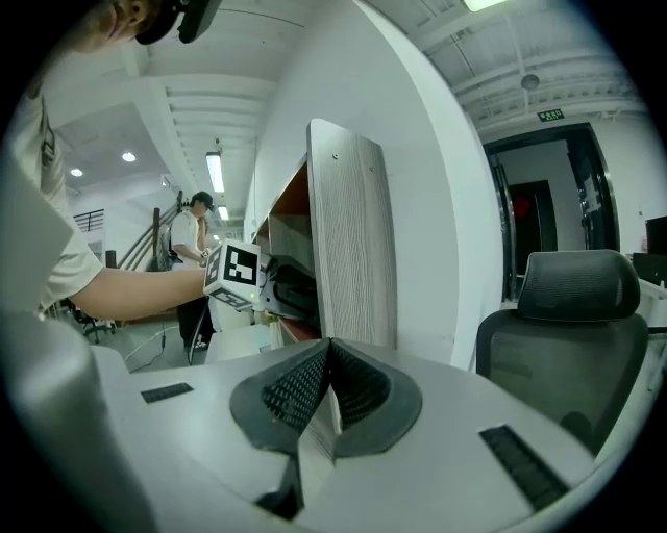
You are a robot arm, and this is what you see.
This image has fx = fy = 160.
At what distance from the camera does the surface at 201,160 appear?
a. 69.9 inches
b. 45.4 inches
a
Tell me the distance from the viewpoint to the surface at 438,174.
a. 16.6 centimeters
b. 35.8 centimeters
a
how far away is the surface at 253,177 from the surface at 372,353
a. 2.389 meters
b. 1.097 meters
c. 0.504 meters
a
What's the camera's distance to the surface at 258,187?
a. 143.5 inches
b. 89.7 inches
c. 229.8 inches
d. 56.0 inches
d
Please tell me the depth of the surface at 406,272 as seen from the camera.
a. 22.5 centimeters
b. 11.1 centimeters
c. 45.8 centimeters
a
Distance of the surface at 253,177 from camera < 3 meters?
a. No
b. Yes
b
